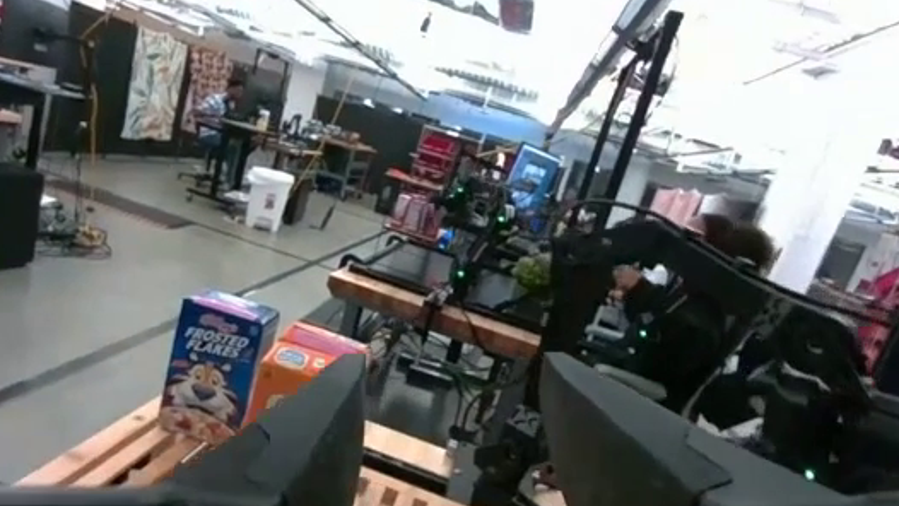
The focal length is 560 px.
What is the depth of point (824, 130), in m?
4.395
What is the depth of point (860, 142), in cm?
431.9
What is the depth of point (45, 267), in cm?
340.7
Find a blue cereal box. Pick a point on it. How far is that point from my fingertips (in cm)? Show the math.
Where the fingertips would meet: at (461, 380), depth ~ 11.0 cm
Blue cereal box: at (226, 329), depth ~ 45.9 cm
Ahead = object depth - fingertip depth = 45.9 - 11.0 = 34.9 cm
Right of the fingertips ~ -16.2 cm
Down from the fingertips ~ 1.9 cm
Distance = sqrt(ahead**2 + right**2 + down**2) = sqrt(34.9**2 + (-16.2)**2 + 1.9**2) = 38.5 cm
